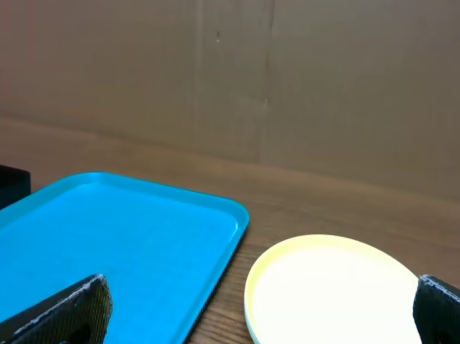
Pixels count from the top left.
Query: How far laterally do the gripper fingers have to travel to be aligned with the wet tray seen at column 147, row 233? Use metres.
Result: 0.149 metres left
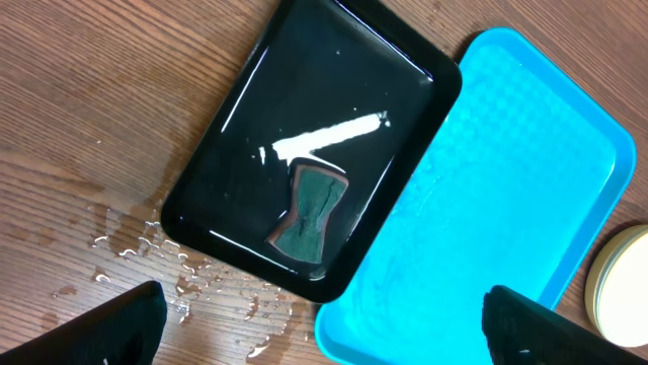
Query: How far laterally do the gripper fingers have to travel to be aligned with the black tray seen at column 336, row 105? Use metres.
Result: 0.011 metres right
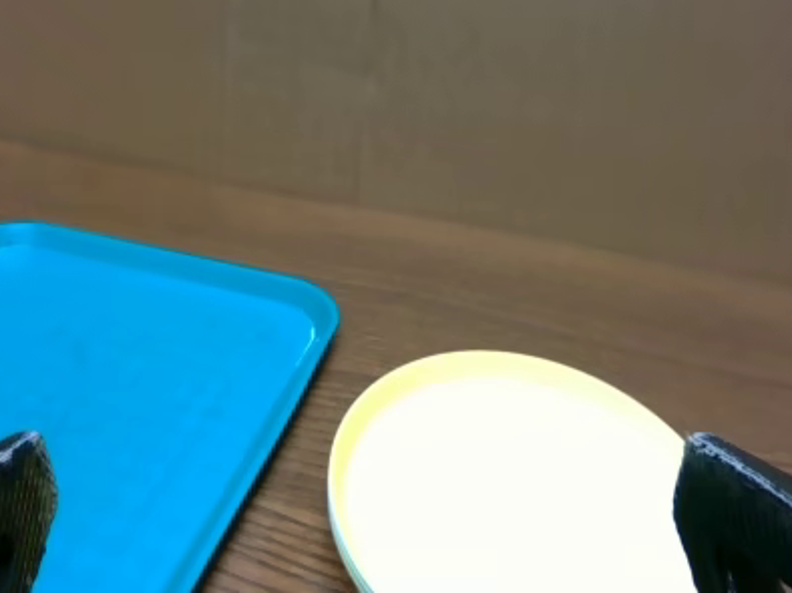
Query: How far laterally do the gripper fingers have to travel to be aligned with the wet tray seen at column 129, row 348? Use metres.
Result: 0.149 metres left
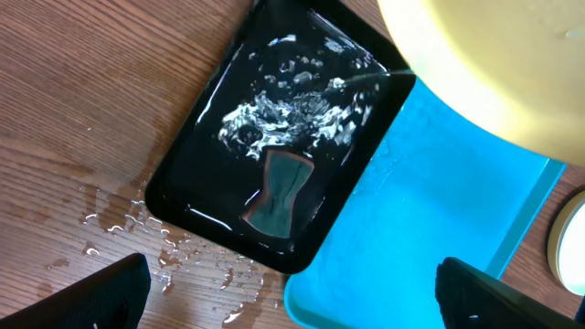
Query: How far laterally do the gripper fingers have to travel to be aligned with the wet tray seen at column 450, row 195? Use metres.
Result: 0.213 metres right
